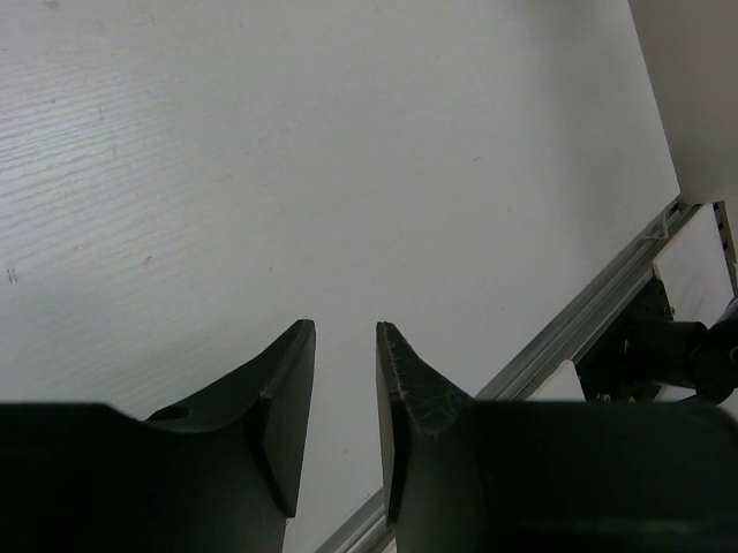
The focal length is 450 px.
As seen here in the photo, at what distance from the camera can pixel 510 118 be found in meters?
0.37

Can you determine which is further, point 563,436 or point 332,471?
point 332,471

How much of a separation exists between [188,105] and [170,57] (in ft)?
0.08

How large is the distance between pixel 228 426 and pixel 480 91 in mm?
355

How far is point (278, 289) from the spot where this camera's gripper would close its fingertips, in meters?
0.11

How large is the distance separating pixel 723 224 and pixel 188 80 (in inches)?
27.25

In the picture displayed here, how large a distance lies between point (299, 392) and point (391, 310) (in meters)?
0.18

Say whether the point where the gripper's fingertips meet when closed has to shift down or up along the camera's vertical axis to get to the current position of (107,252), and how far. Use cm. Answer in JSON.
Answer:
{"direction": "up", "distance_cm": 2.9}

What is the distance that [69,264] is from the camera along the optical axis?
19.4 centimetres

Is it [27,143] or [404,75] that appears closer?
[27,143]

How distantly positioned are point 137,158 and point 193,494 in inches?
7.77

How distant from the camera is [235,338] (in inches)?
9.20

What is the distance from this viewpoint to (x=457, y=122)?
13.27 inches

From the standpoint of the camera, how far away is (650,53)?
0.54 metres

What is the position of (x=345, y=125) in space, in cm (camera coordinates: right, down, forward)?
(-0.9, -9.7, 28.0)

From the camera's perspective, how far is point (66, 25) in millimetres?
199

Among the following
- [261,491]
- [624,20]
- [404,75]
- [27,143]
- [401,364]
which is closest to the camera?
[261,491]

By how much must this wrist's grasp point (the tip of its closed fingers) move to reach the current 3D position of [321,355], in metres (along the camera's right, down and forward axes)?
(-0.017, 0.026, 0.112)

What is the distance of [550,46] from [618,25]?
14.6 centimetres

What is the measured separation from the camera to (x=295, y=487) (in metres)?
0.11

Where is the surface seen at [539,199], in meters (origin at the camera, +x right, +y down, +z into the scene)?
(0.154, -0.070, 0.389)

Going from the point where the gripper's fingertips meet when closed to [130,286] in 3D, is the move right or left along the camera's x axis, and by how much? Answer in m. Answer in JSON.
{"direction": "left", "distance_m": 0.100}

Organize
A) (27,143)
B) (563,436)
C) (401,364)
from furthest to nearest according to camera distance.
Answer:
(27,143) > (401,364) > (563,436)

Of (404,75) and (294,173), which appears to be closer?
(294,173)

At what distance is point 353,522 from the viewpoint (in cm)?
26.7

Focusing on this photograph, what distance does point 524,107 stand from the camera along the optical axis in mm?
385

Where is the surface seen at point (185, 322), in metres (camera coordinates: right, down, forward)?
(-0.085, 0.020, 0.220)
